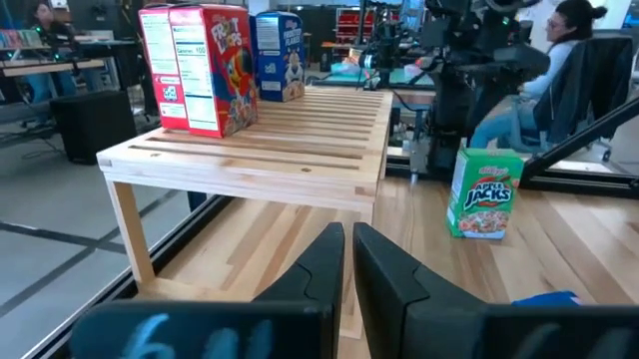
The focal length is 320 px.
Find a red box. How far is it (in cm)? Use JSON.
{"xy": [212, 30], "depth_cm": 29.2}
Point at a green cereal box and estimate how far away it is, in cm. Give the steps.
Location: (489, 169)
Edges: (477, 237), (492, 149)
Apparent size = sqrt((492 - 477)**2 + (237 - 149)**2) = 89 px
Real size ~ 12.6 cm
Distance = focal length * real size / apparent size = 320 * 12.6 / 89 = 45.3 cm
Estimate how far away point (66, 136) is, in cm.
284.2
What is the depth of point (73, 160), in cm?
297.3
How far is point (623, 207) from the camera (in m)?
0.544
